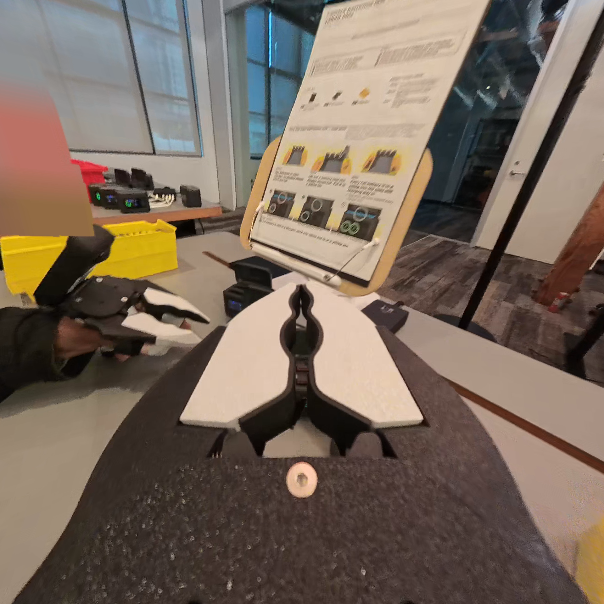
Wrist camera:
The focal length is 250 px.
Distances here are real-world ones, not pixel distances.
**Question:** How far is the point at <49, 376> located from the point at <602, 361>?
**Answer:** 2.387 meters

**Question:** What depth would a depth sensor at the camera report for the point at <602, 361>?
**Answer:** 1.484 meters

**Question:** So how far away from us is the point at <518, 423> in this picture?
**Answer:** 0.317 meters

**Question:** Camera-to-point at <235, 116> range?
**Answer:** 3.899 meters

